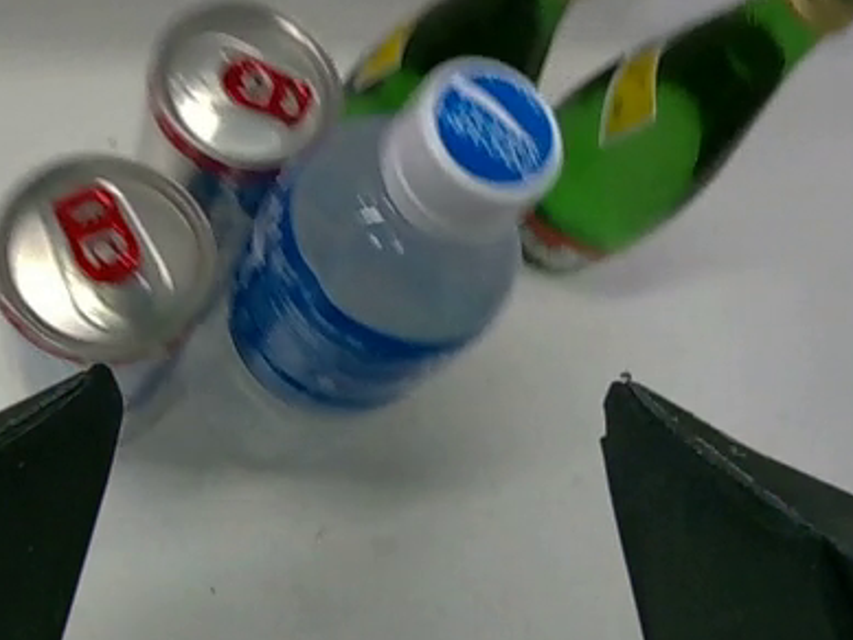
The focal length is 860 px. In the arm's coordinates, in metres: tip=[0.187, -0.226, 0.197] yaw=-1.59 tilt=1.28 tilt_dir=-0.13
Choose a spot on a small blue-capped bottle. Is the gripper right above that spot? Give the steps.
Small blue-capped bottle: at (376, 233)
Where the gripper would land: (189, 518)
Gap right in the picture ~ 0.007 m
Gap up in the picture ~ 0.039 m
Picture right, in the arm's axes = (cos(yaw), sin(yaw)) = (cos(-1.59), sin(-1.59)) = (-0.019, -1.000)
Picture up, in the arm's axes = (-sin(yaw), cos(yaw)) = (1.000, -0.019)
Move = gap right * picture right + gap up * picture up = 0.007 * (-0.019, -1.000) + 0.039 * (1.000, -0.019) = (0.039, -0.008) m
Goal = tip + move = (0.187, -0.226) + (0.039, -0.008) = (0.226, -0.234) m
Length of the move = sqrt(0.039**2 + (-0.008)**2) = 0.040 m
Lined up (within 0.02 m)? 0.040 >= 0.02, so no
